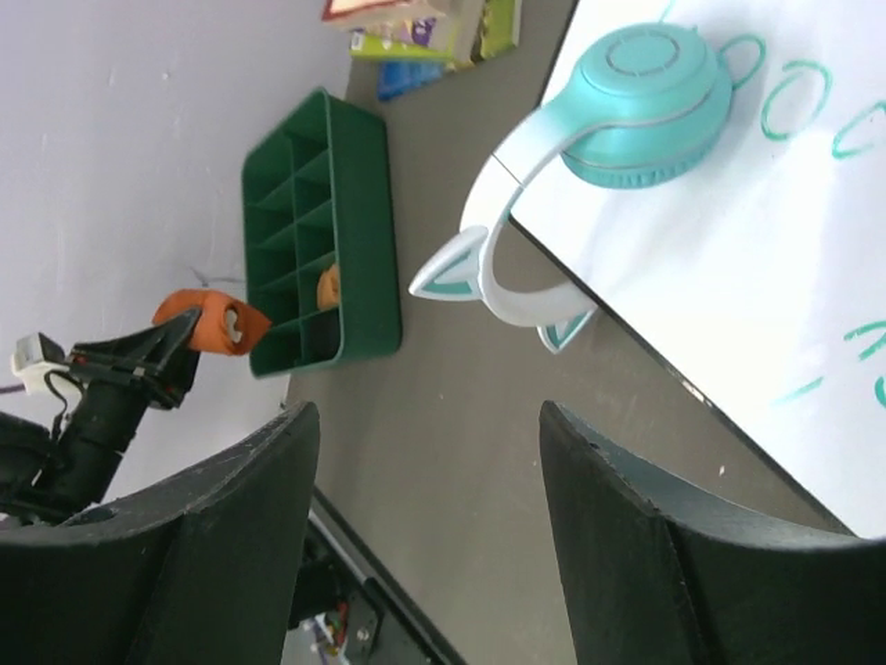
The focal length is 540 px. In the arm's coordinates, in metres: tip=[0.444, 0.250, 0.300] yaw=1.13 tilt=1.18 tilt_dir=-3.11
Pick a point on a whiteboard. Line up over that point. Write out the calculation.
Whiteboard: pixel (745, 266)
Where the gripper would land: (730, 401)
Error right in the picture ≈ 0.016 m
Error up in the picture ≈ 0.073 m
Picture right, in the arm's axes = (cos(yaw), sin(yaw)) = (cos(1.13), sin(1.13)) = (0.427, 0.904)
Picture up, in the arm's axes = (-sin(yaw), cos(yaw)) = (-0.904, 0.427)
Move = error right × picture right + error up × picture up = 0.016 × (0.427, 0.904) + 0.073 × (-0.904, 0.427) = (-0.059, 0.046) m
Target = tip + move = (0.444, 0.250) + (-0.059, 0.046) = (0.385, 0.296) m
Length of the move = √((-0.059)² + 0.046²) = 0.075 m
Already lined up (within 0.02 m)? 0.075 ≥ 0.02, so no
